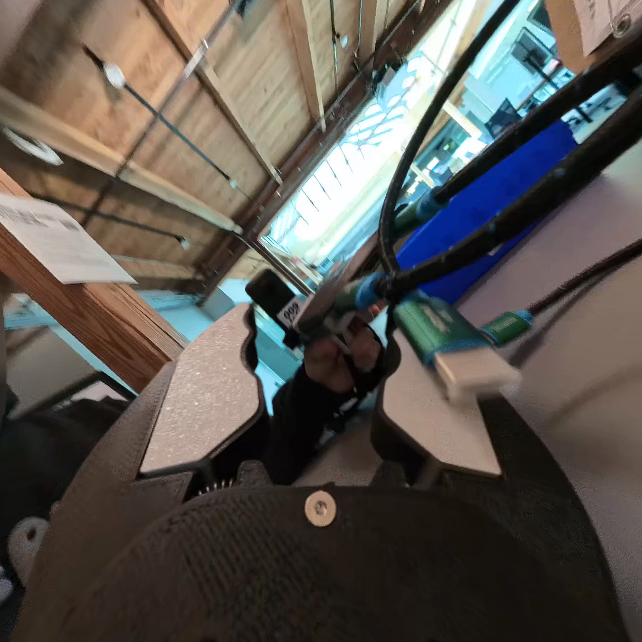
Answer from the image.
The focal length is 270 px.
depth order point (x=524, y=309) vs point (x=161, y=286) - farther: Point (x=161, y=286).
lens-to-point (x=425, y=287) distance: 36 centimeters.
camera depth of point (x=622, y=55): 7 centimeters.
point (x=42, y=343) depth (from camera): 307 centimeters.
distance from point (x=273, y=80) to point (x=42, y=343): 432 centimeters.
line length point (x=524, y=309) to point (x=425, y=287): 14 centimeters.
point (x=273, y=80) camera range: 358 centimeters.
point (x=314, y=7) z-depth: 324 centimeters.
